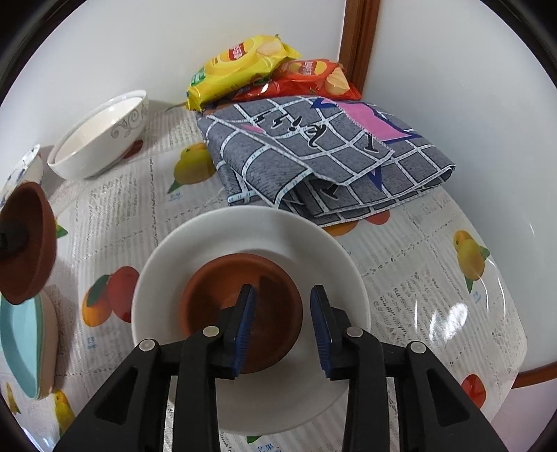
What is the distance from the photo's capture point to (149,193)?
0.203m

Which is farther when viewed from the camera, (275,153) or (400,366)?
(275,153)

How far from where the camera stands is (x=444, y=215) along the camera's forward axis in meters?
0.210

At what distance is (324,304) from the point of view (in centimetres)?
9.5

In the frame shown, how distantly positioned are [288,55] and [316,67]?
74mm

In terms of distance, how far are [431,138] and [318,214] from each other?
360 millimetres

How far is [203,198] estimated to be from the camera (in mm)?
201

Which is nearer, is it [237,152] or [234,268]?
[234,268]

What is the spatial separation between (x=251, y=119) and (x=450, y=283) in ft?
0.915

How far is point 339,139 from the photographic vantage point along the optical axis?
22.1 cm

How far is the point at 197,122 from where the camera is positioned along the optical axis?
0.693 ft

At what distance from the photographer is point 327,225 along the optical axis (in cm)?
17.0

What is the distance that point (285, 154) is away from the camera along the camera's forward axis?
14.4cm

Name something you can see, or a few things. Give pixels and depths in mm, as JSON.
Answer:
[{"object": "folded grey cloth", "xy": [313, 156], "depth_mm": 194}, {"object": "snack bags", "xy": [240, 66], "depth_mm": 234}, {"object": "white plate", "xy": [334, 257], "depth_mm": 116}, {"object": "small brown bowl", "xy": [273, 316], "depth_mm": 119}]

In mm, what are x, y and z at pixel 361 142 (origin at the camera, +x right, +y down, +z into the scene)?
(91, -109, 218)

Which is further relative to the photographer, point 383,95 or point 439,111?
point 383,95

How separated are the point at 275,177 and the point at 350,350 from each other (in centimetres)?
10.6

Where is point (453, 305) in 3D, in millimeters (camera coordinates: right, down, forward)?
(167, 67, 153)
